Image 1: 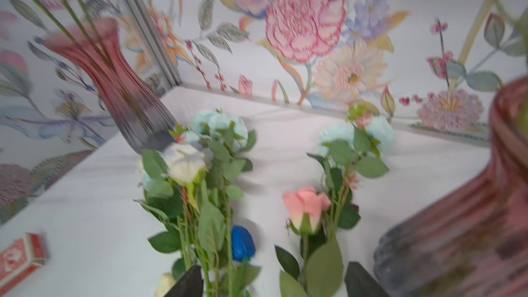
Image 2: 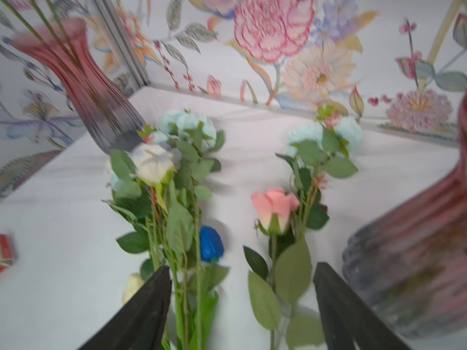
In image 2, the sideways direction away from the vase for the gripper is left.
